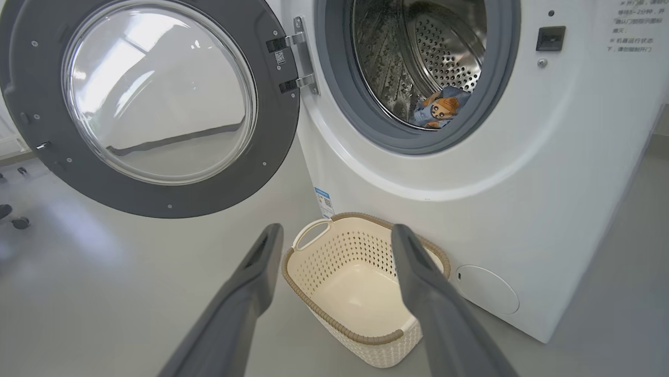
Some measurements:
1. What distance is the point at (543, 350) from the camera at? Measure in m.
0.424 metres, roughly.
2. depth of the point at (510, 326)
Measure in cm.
I'd say 46.2 centimetres.
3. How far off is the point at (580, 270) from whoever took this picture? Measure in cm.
Estimated at 31.3 centimetres.
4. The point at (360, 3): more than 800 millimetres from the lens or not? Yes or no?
no
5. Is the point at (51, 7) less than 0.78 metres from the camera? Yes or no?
yes
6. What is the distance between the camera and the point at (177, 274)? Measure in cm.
Looks like 75.3 centimetres.
